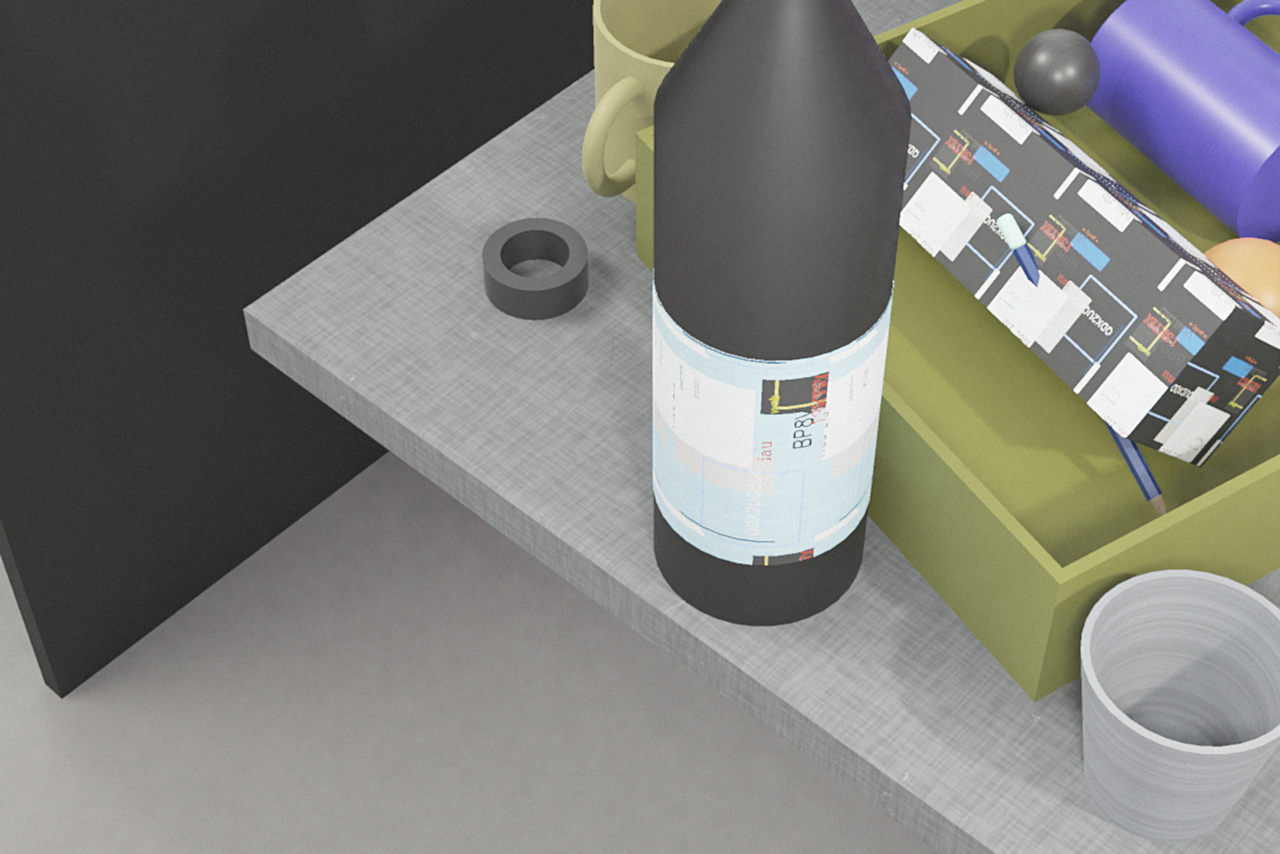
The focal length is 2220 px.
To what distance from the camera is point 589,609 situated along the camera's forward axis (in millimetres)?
1661

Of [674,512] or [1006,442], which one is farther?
[1006,442]

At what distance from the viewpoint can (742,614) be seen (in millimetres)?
893

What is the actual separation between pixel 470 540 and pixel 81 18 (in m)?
0.564

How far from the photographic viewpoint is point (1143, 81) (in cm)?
103.7

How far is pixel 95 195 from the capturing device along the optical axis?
1.370 meters

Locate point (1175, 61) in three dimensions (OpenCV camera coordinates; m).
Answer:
(0.248, -0.169, 1.028)

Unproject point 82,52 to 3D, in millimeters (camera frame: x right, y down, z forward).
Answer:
(-327, -220, 1301)

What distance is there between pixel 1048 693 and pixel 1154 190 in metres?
0.306

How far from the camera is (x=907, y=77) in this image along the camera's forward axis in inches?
39.14

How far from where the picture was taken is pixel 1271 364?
0.917 metres

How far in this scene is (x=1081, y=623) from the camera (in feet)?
2.785

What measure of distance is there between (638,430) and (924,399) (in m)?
0.127

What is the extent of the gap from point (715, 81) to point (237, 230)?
0.820 m

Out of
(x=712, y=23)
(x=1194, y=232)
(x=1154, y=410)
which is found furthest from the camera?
(x=1194, y=232)

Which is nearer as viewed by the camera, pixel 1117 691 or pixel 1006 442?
pixel 1117 691

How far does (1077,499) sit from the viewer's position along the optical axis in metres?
0.939
